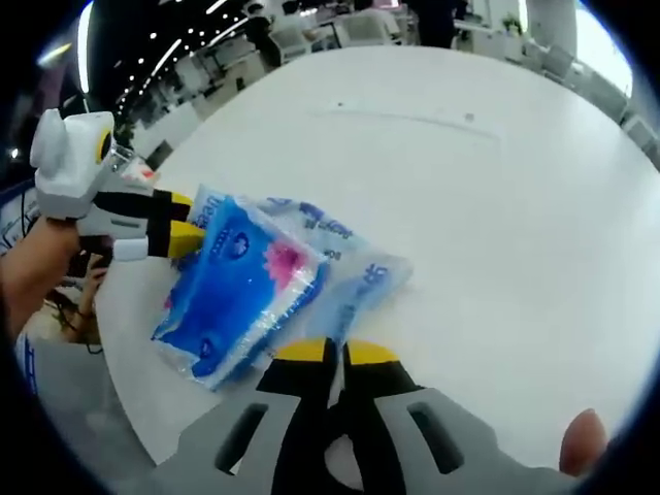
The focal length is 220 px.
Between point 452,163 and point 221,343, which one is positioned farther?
point 452,163

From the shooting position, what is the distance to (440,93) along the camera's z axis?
0.26m

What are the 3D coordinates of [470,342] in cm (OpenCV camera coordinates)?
(8.6, 6.3, 10.9)

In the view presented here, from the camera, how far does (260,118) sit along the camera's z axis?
36.4 centimetres

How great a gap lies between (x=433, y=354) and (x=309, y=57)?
998mm

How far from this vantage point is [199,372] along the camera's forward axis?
0.12 metres

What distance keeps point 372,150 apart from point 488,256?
15.8 centimetres

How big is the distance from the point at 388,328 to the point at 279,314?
2.77 inches

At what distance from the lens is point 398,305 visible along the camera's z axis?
13.5 centimetres

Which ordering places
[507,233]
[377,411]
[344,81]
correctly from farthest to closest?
1. [344,81]
2. [507,233]
3. [377,411]

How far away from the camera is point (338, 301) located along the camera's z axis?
138 mm

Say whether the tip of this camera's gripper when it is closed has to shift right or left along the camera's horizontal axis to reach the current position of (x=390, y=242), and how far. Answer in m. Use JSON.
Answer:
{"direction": "right", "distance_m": 0.031}

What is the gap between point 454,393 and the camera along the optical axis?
0.10m

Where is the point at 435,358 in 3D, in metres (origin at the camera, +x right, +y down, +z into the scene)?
(0.063, 0.071, 0.111)

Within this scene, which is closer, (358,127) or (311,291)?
(311,291)

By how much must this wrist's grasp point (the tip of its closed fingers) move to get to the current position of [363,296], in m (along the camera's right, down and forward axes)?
(0.007, -0.022, 0.007)

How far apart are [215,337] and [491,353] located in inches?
7.34

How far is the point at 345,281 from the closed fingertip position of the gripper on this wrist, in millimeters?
35

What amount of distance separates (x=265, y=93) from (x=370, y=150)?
45.7 cm

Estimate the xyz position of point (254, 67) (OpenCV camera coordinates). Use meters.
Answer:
(-1.520, -3.349, 2.940)

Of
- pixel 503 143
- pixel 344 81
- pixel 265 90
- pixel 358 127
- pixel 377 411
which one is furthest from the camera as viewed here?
pixel 265 90

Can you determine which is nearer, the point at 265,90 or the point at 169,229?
the point at 169,229

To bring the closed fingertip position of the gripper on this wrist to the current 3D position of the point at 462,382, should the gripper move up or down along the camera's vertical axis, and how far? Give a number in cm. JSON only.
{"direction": "down", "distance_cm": 3.0}

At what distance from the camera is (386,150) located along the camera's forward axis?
0.21 metres

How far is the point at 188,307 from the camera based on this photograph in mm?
129

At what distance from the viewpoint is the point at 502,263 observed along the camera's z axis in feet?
0.41

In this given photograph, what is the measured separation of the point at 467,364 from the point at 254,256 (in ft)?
0.51
